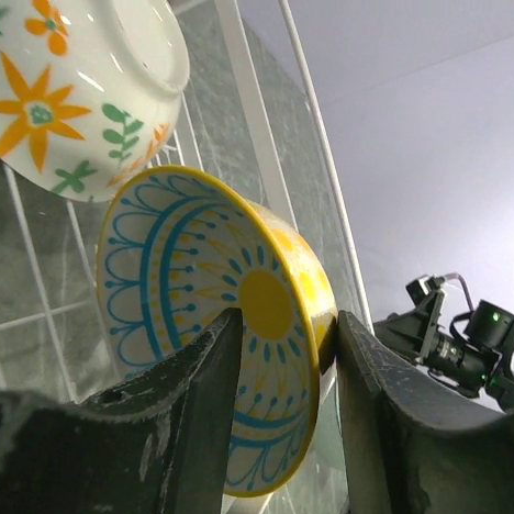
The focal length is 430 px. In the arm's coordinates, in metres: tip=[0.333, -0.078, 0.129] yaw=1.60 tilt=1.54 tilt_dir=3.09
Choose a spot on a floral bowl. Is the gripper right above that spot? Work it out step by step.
Floral bowl: pixel (189, 252)
Spot straight below the gripper: (293, 320)
Gap right in the image ≈ 0.003 m
Gap up in the image ≈ 0.050 m
Image right, in the arm's axes = (cos(yaw), sin(yaw)) = (cos(1.60), sin(1.60)) = (-0.029, 1.000)
Image up, in the arm's axes = (-sin(yaw), cos(yaw)) = (-1.000, -0.029)
Move = gap right × image right + gap up × image up = 0.003 × (-0.029, 1.000) + 0.050 × (-1.000, -0.029) = (-0.050, 0.002) m
Goal = tip + move = (0.333, -0.078) + (-0.050, 0.002) = (0.283, -0.076) m
Length of the move = √((-0.050)² + 0.002²) = 0.050 m
Lined up (within 0.02 m)? 0.050 ≥ 0.02, so no
